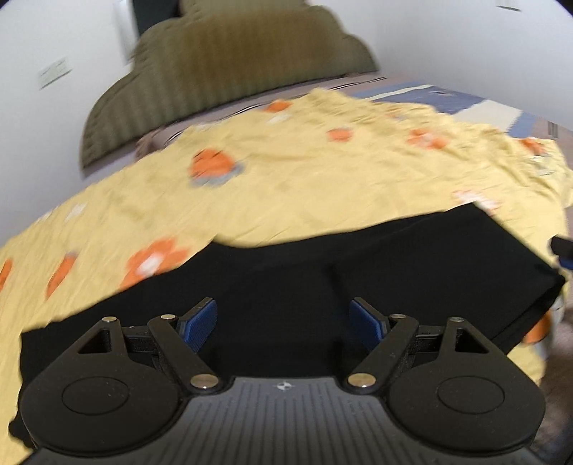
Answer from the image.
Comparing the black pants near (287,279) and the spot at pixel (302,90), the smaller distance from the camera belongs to the black pants near (287,279).
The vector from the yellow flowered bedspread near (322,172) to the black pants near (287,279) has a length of twenty-four centimetres.
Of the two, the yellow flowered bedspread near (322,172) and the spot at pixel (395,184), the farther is the yellow flowered bedspread near (322,172).
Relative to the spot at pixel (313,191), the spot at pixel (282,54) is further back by ninety-six centimetres.
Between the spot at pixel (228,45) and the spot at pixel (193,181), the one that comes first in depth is the spot at pixel (193,181).
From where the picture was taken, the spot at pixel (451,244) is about twenty-two centimetres away.
